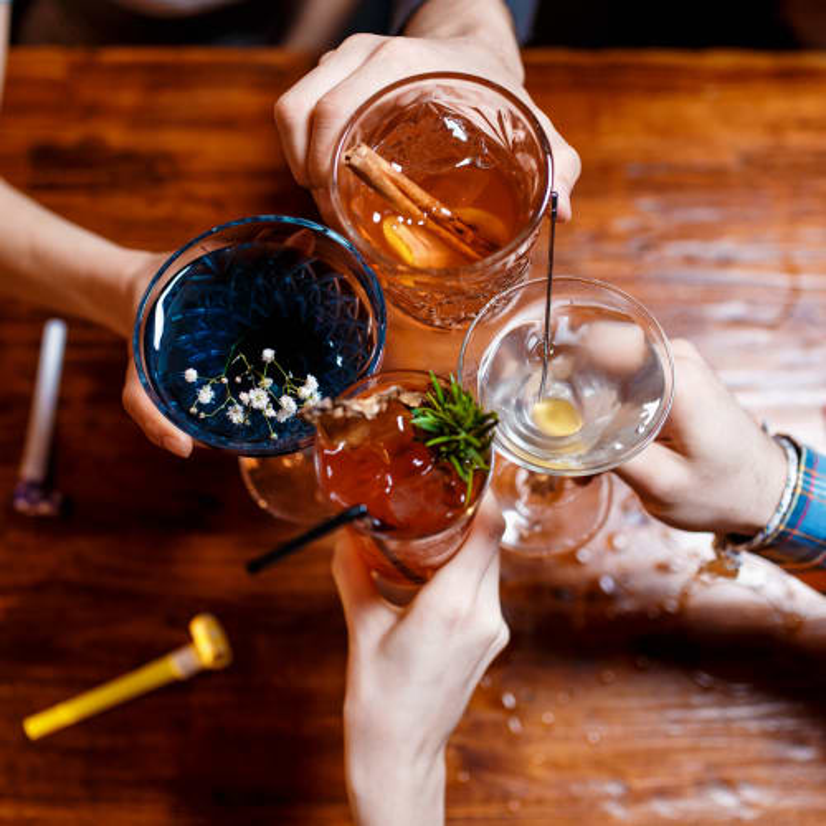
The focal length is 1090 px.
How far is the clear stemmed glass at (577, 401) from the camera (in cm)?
50.4
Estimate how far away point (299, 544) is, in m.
0.408
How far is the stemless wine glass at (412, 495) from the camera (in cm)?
45.0
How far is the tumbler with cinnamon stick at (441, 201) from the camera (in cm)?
47.5
